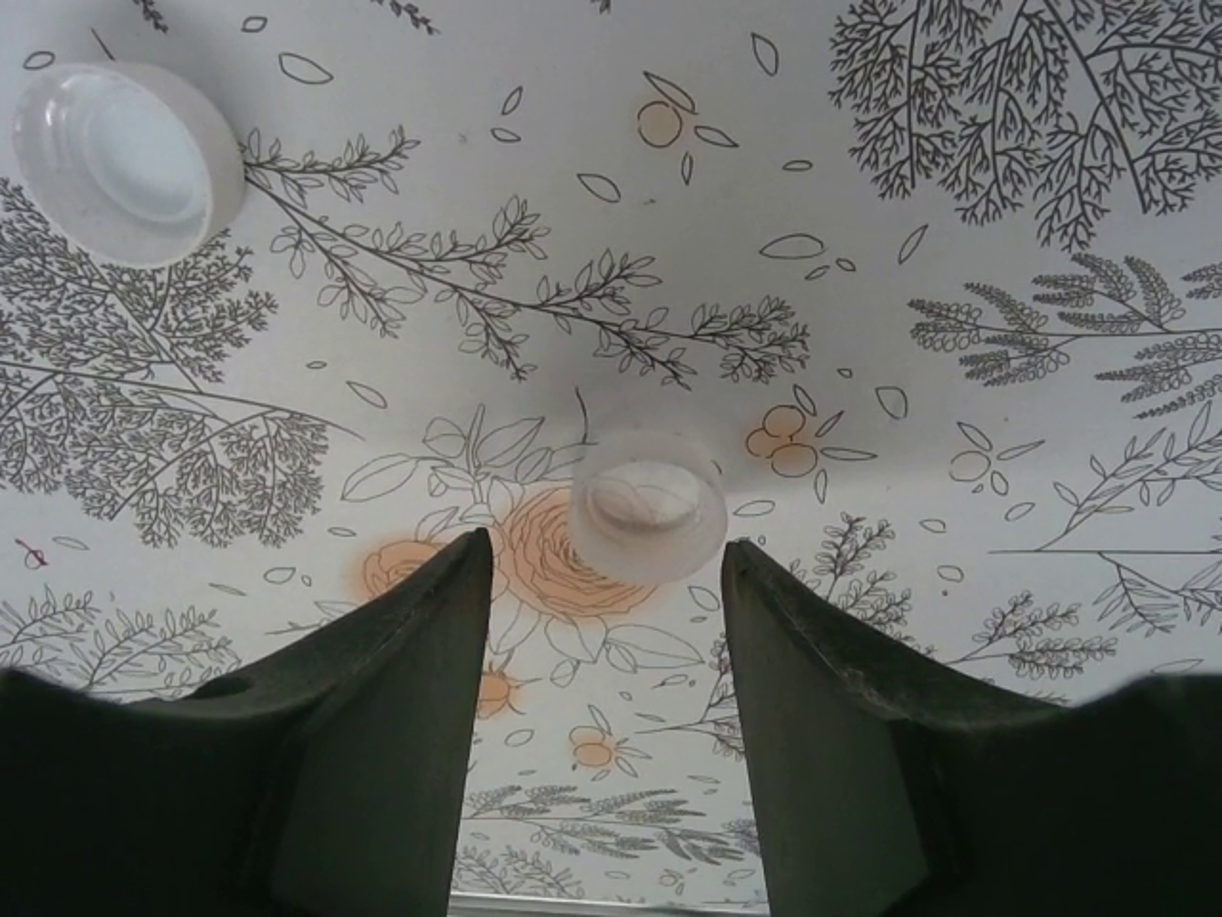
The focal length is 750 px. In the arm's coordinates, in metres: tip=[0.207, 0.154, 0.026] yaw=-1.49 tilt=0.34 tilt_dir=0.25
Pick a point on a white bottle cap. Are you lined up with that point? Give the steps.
White bottle cap: pixel (646, 511)
Spot straight below the gripper: (612, 501)
Error right in the image ≈ 0.008 m
Error up in the image ≈ -0.003 m
Image right, in the arm's axes = (cos(yaw), sin(yaw)) = (cos(-1.49), sin(-1.49)) = (0.081, -0.997)
Image up, in the arm's axes = (-sin(yaw), cos(yaw)) = (0.997, 0.081)
Move = error right · image right + error up · image up = 0.008 · (0.081, -0.997) + (-0.003) · (0.997, 0.081) = (-0.002, -0.008) m
New position = tip + move = (0.207, 0.154) + (-0.002, -0.008) = (0.205, 0.146) m
Distance to move = √((-0.002)² + (-0.008)²) = 0.008 m
Lined up (within 0.02 m)? 0.008 < 0.02, so yes
